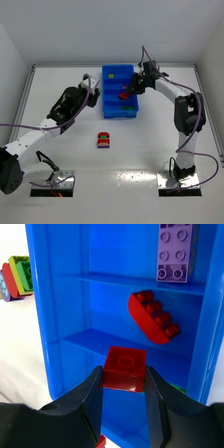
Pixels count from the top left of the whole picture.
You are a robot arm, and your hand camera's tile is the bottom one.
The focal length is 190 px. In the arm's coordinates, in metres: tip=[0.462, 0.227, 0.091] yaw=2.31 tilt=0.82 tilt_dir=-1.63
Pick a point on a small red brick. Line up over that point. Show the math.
Small red brick: pixel (124, 367)
Going straight down, the gripper lands at: (124, 370)
Error right in the picture ≈ 0.003 m
Error up in the picture ≈ 0.004 m
Picture right, in the arm's axes = (cos(yaw), sin(yaw)) = (cos(2.31), sin(2.31)) = (-0.674, 0.739)
Picture up, in the arm's axes = (-sin(yaw), cos(yaw)) = (-0.739, -0.674)
Move = error right × picture right + error up × picture up = 0.003 × (-0.674, 0.739) + 0.004 × (-0.739, -0.674) = (-0.005, 0.000) m
Goal = tip + move = (0.462, 0.227) + (-0.005, 0.000) = (0.457, 0.227) m
Length of the move = √((-0.005)² + 0.000²) = 0.005 m
Already lined up (within 0.02 m)? 0.005 < 0.02, so yes
